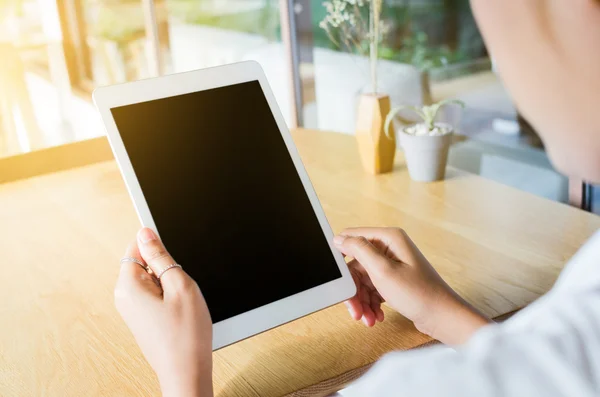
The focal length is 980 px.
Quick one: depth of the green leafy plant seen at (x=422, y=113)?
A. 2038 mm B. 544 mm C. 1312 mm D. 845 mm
C
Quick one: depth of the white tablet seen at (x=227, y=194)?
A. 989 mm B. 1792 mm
A
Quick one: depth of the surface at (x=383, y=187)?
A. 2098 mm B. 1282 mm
B
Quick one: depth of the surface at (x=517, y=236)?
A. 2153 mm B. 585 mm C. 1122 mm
C
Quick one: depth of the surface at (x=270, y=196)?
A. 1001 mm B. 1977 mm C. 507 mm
A
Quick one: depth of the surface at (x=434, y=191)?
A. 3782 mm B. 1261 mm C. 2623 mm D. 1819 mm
B
